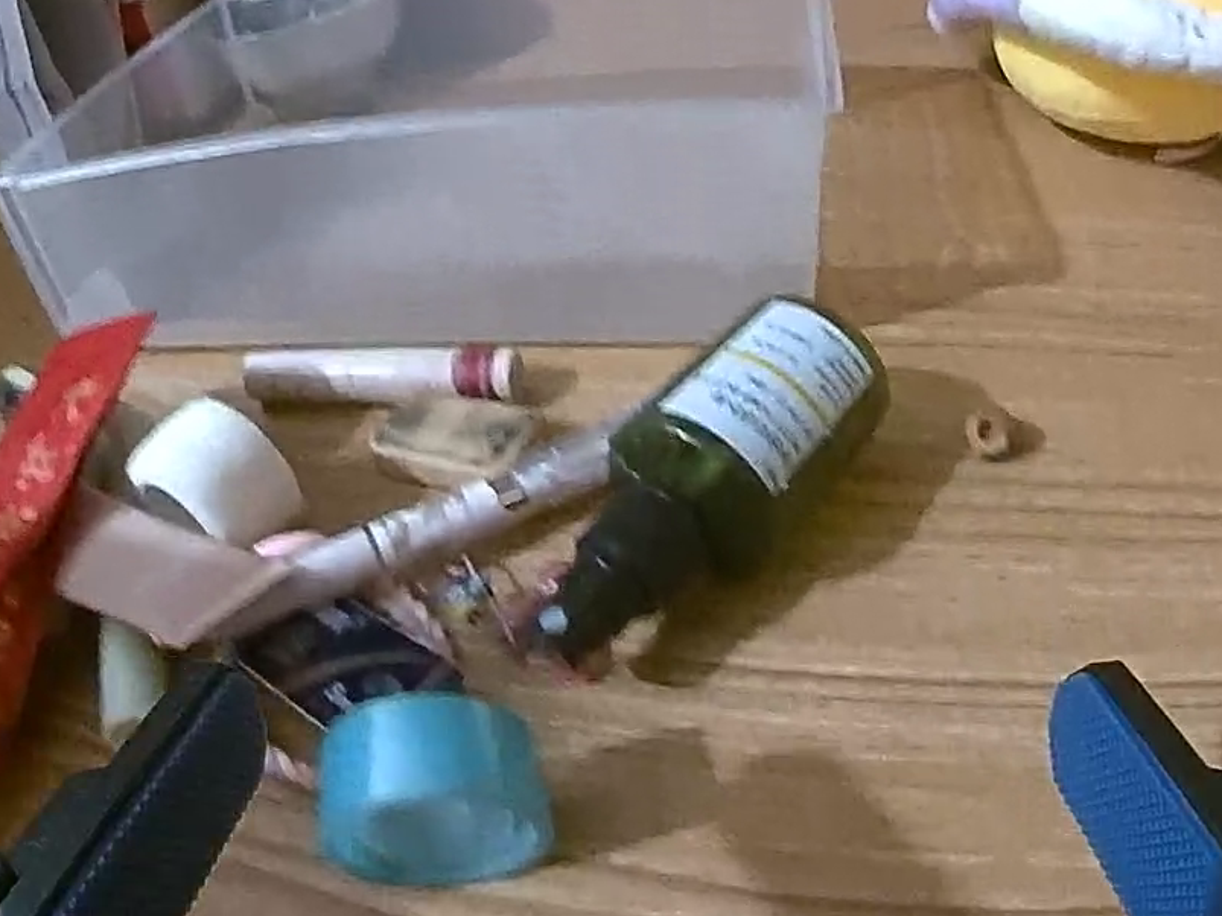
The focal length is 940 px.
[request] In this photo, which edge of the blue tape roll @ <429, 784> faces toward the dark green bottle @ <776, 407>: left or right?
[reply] Right
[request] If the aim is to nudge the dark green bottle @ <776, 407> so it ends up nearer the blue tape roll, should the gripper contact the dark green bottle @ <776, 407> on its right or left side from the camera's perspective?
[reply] Right
